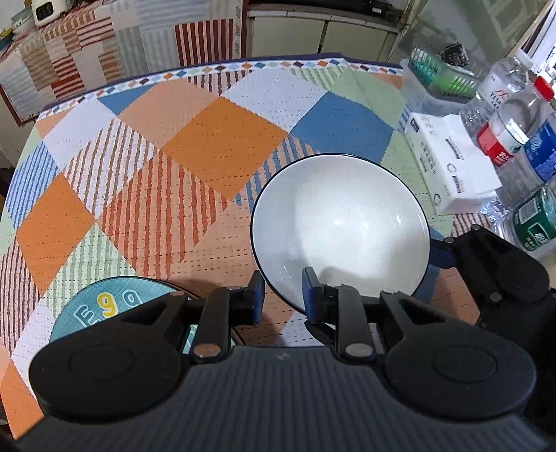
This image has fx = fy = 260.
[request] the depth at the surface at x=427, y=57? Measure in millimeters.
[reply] 302 millimeters.
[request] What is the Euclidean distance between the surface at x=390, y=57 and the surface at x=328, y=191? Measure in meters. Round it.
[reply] 1.28 meters.
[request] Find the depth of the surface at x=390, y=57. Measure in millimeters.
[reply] 1056 millimeters.
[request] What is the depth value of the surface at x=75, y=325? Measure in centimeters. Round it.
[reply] 16 centimeters.
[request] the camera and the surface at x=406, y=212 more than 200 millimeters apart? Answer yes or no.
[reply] No.
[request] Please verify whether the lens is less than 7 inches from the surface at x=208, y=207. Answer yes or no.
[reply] No.
